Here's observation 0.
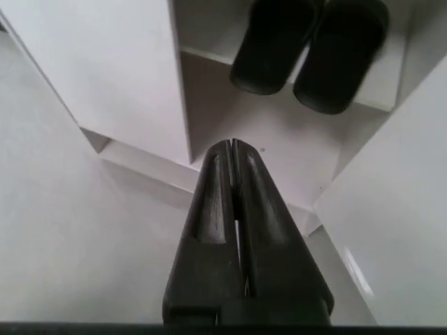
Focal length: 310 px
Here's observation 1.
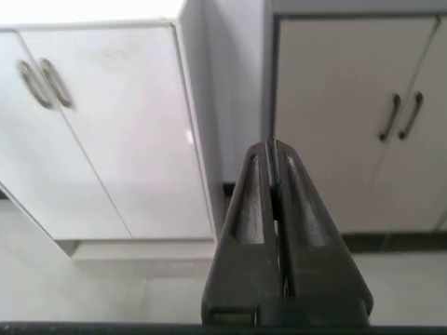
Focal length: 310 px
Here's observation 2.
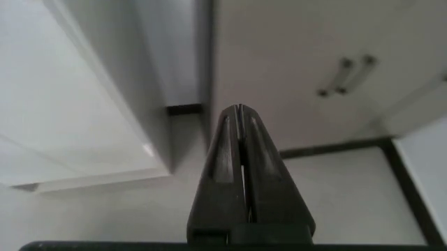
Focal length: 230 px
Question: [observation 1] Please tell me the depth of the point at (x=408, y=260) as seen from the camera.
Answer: It's roughly 42.5 inches from the lens.

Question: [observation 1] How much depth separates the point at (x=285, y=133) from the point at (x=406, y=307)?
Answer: 8.5 inches behind.

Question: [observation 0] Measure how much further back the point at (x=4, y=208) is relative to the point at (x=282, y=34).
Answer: My estimate is 13.8 inches.

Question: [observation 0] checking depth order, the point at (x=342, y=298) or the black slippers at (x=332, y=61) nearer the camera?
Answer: Going with the black slippers at (x=332, y=61).

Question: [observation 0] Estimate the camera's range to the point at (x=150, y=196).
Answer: 32.4 inches, roughly.

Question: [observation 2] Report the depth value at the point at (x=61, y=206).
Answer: Its depth is about 37.3 inches.

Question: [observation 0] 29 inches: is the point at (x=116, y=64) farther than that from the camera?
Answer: No.

